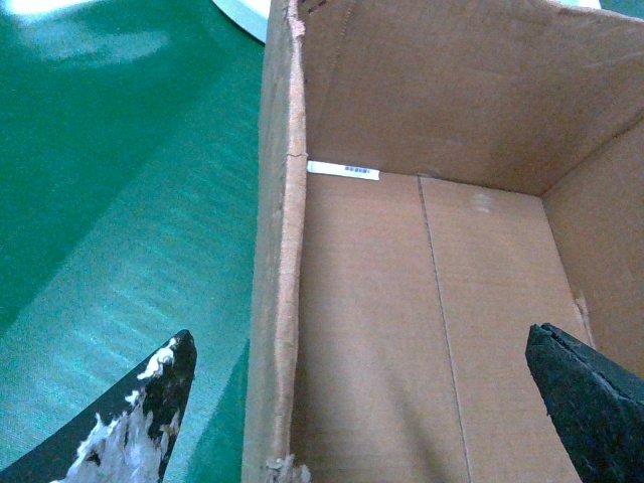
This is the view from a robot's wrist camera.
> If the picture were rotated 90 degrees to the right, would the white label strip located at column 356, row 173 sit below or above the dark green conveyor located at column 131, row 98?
below
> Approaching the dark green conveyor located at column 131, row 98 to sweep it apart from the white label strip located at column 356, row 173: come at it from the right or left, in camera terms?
right
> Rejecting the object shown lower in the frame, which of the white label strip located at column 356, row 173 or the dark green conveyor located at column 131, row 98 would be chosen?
the dark green conveyor
